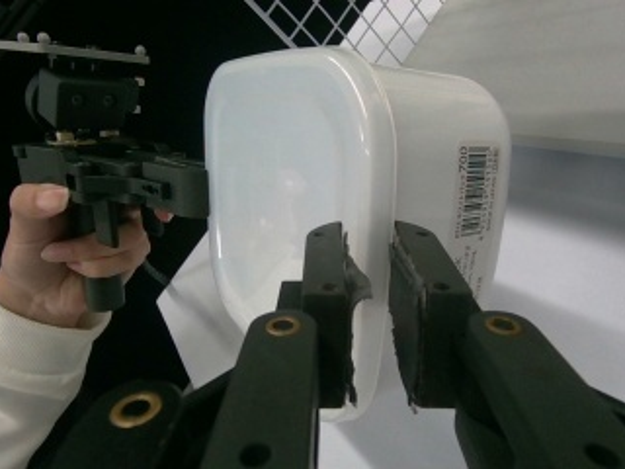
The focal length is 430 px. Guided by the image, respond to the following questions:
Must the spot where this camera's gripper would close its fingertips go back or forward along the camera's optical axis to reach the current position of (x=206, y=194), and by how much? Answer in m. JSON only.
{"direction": "forward", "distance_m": 0.098}

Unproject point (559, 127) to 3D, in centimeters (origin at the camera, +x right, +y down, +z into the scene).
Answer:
(14.2, -6.1, 23.6)

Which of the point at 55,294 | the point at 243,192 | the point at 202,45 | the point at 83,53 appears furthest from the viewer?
the point at 202,45

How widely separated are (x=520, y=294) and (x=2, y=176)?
1.120 metres

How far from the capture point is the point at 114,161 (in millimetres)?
235

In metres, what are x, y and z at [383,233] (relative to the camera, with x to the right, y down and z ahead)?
(0.015, 0.000, 0.089)

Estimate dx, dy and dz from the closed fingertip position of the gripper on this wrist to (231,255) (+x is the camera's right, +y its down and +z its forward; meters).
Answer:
(-0.051, 0.003, 0.087)

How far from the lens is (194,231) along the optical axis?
115.6 cm

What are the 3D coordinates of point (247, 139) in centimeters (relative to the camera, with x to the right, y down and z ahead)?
(-2.5, -3.7, 16.7)

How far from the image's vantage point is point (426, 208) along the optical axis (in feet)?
0.341

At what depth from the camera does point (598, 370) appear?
0.574 feet

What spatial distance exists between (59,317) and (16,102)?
0.858 m

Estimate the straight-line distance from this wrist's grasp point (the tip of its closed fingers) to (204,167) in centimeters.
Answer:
12.9

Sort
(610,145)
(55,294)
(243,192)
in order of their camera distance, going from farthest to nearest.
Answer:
(55,294) → (610,145) → (243,192)

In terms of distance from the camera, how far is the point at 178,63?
3.414ft

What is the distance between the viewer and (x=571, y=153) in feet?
0.774

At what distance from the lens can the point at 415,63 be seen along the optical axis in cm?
38.6

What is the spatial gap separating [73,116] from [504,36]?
0.300 metres

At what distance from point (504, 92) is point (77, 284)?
1.053 feet

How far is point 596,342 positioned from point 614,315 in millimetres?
14

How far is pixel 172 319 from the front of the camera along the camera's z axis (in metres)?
0.493

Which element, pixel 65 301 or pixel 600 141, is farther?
pixel 65 301

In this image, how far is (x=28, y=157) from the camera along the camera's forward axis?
0.244 m

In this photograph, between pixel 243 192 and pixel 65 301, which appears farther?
pixel 65 301

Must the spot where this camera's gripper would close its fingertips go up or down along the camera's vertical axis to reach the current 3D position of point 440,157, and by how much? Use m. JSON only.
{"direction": "up", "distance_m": 0.026}

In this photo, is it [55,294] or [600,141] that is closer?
[600,141]
